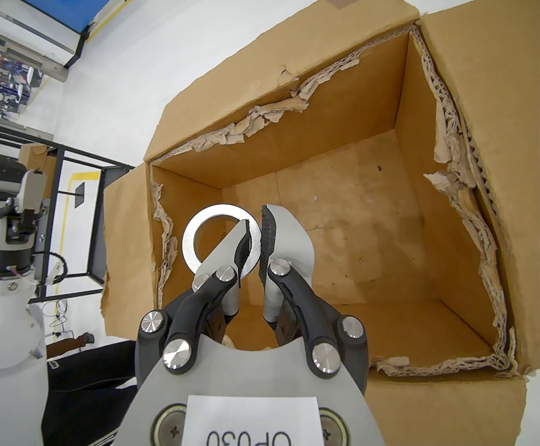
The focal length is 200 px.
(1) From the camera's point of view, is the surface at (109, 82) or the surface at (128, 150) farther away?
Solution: surface at (109, 82)
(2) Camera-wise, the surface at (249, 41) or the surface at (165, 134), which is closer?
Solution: surface at (165, 134)
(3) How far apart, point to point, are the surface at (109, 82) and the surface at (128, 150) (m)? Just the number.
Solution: 1.12
